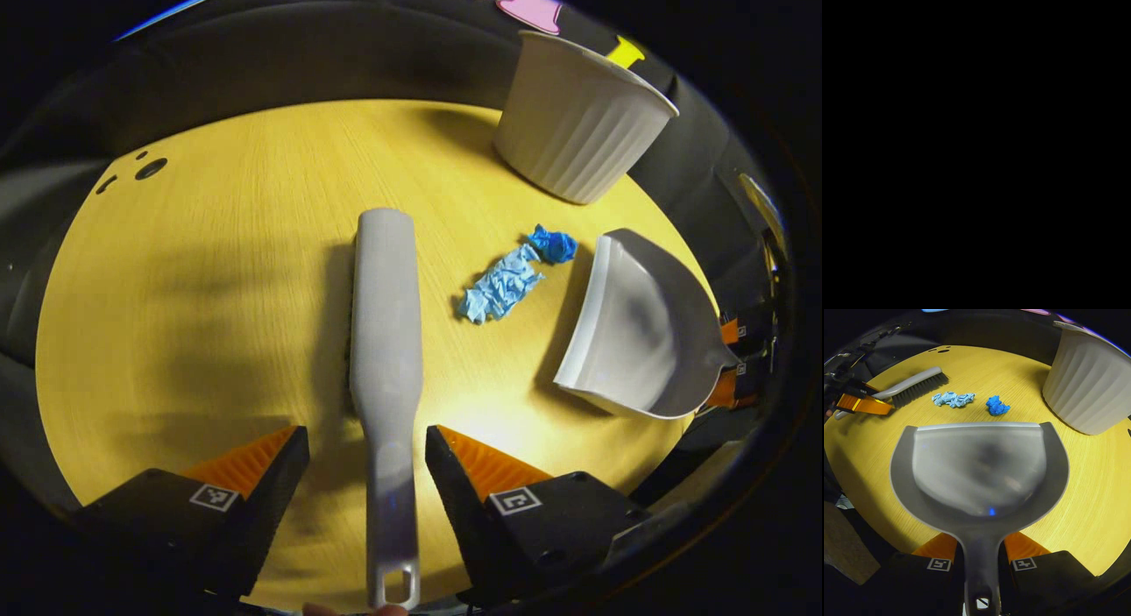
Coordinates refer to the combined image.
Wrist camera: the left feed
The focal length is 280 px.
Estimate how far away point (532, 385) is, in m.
0.170
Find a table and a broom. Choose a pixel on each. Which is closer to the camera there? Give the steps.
Table: at (178, 317), depth ≈ 17.0 cm
Broom: at (385, 336), depth ≈ 12.1 cm
Compare the depths: 12.1 < 17.0
Answer: broom
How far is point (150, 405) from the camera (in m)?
0.143
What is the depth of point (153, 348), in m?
0.159
